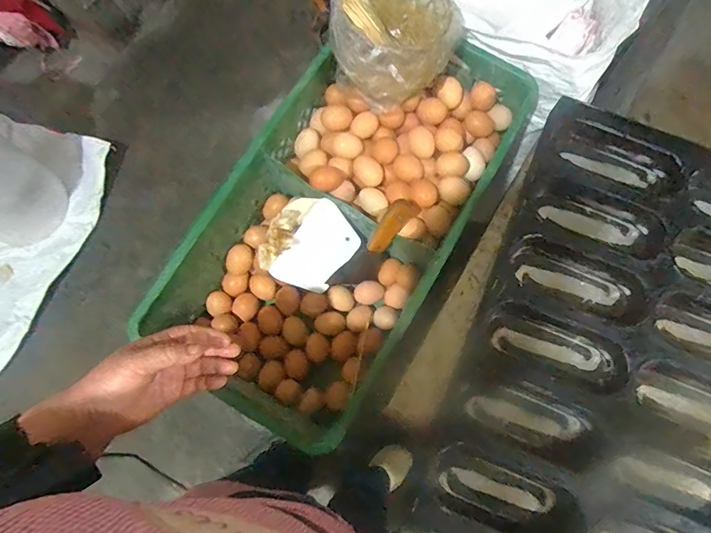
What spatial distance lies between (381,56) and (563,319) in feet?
1.400

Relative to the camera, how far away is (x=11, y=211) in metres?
1.262

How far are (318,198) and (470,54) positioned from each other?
33.9 cm

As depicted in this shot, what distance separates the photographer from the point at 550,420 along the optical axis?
0.530 meters

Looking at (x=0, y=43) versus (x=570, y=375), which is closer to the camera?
(x=570, y=375)

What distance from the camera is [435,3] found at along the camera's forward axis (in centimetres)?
66.3

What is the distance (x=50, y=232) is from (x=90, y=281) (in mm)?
221

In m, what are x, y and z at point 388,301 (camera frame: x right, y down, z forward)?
(0.059, 0.061, 0.735)

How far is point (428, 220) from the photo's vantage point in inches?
27.02

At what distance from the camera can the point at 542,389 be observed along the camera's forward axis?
0.537 metres

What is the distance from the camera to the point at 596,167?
61.5 cm

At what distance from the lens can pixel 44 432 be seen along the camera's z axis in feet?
1.171

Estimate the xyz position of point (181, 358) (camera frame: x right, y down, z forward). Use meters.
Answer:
(-0.156, 0.084, 0.399)

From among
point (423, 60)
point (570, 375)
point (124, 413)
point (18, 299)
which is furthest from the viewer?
point (18, 299)

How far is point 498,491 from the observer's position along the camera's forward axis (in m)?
0.507

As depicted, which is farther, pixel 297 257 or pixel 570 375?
pixel 297 257

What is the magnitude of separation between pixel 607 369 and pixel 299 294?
18.88 inches

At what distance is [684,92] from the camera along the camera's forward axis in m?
0.655

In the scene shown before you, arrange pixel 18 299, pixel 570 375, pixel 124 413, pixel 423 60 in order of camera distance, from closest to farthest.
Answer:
pixel 124 413 < pixel 570 375 < pixel 423 60 < pixel 18 299

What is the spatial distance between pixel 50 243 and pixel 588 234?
1492 millimetres

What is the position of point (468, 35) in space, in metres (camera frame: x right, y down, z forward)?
(0.184, -0.369, 0.696)

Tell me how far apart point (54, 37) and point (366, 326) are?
1529 mm

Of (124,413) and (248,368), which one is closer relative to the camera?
(124,413)
